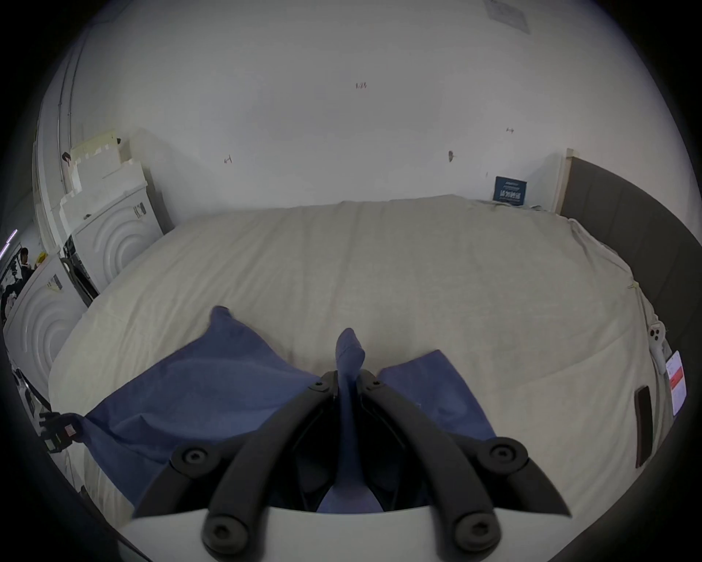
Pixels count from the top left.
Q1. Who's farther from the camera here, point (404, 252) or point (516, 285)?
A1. Point (404, 252)

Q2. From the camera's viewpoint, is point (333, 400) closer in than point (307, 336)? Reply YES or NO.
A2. YES

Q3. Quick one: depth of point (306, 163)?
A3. About 29.5 in

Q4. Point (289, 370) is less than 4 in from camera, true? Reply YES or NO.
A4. NO

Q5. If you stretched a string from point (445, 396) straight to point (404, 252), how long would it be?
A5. About 11.9 in

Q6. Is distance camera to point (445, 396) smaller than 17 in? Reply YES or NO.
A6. YES

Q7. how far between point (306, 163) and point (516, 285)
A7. About 32.3 in

